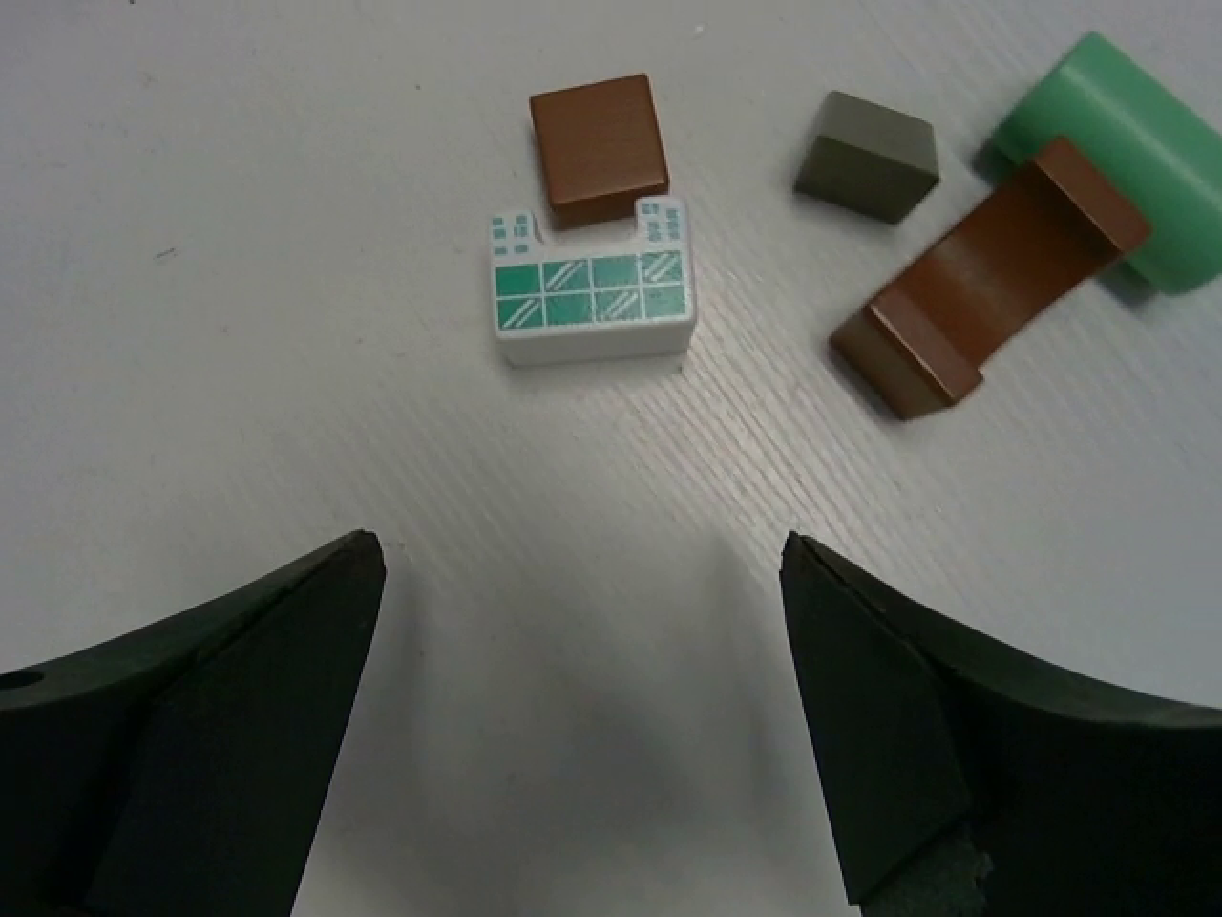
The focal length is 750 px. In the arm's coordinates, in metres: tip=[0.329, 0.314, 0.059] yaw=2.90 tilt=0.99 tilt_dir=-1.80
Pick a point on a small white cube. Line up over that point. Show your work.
Small white cube: pixel (569, 304)
Spot straight below the gripper: (590, 552)
Gap right in the image ~ -0.003 m
Gap up in the image ~ 0.053 m
Image right, in the arm's axes = (cos(yaw), sin(yaw)) = (cos(2.90), sin(2.90)) = (-0.971, 0.239)
Image up, in the arm's axes = (-sin(yaw), cos(yaw)) = (-0.239, -0.971)
Move = gap right * image right + gap up * image up = -0.003 * (-0.971, 0.239) + 0.053 * (-0.239, -0.971) = (-0.010, -0.052) m
New position = tip + move = (0.329, 0.314) + (-0.010, -0.052) = (0.319, 0.262) m
Distance to move = sqrt((-0.010)**2 + (-0.052)**2) = 0.053 m
Lined up before moving (within 0.02 m)? 0.053 >= 0.02, so no
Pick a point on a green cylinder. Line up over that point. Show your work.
Green cylinder: pixel (1148, 142)
Spot straight below the gripper: (590, 552)
Gap right in the image ~ 0.122 m
Gap up in the image ~ 0.089 m
Image right, in the arm's axes = (cos(yaw), sin(yaw)) = (cos(2.90), sin(2.90)) = (-0.971, 0.239)
Image up, in the arm's axes = (-sin(yaw), cos(yaw)) = (-0.239, -0.971)
Move = gap right * image right + gap up * image up = 0.122 * (-0.971, 0.239) + 0.089 * (-0.239, -0.971) = (-0.140, -0.057) m
New position = tip + move = (0.329, 0.314) + (-0.140, -0.057) = (0.189, 0.257) m
Distance to move = sqrt((-0.140)**2 + (-0.057)**2) = 0.151 m
Lined up before moving (within 0.02 m)? 0.151 >= 0.02, so no
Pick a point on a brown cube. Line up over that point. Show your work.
Brown cube: pixel (596, 132)
Spot straight below the gripper: (590, 552)
Gap right in the image ~ 0.002 m
Gap up in the image ~ 0.100 m
Image right, in the arm's axes = (cos(yaw), sin(yaw)) = (cos(2.90), sin(2.90)) = (-0.971, 0.239)
Image up, in the arm's axes = (-sin(yaw), cos(yaw)) = (-0.239, -0.971)
Move = gap right * image right + gap up * image up = 0.002 * (-0.971, 0.239) + 0.100 * (-0.239, -0.971) = (-0.026, -0.097) m
New position = tip + move = (0.329, 0.314) + (-0.026, -0.097) = (0.303, 0.217) m
Distance to move = sqrt((-0.026)**2 + (-0.097)**2) = 0.100 m
Lined up before moving (within 0.02 m)? 0.100 >= 0.02, so no
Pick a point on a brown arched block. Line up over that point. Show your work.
Brown arched block: pixel (1054, 224)
Spot straight below the gripper: (590, 552)
Gap right in the image ~ 0.106 m
Gap up in the image ~ 0.074 m
Image right, in the arm's axes = (cos(yaw), sin(yaw)) = (cos(2.90), sin(2.90)) = (-0.971, 0.239)
Image up, in the arm's axes = (-sin(yaw), cos(yaw)) = (-0.239, -0.971)
Move = gap right * image right + gap up * image up = 0.106 * (-0.971, 0.239) + 0.074 * (-0.239, -0.971) = (-0.121, -0.047) m
New position = tip + move = (0.329, 0.314) + (-0.121, -0.047) = (0.208, 0.267) m
Distance to move = sqrt((-0.121)**2 + (-0.047)**2) = 0.130 m
Lined up before moving (within 0.02 m)? 0.130 >= 0.02, so no
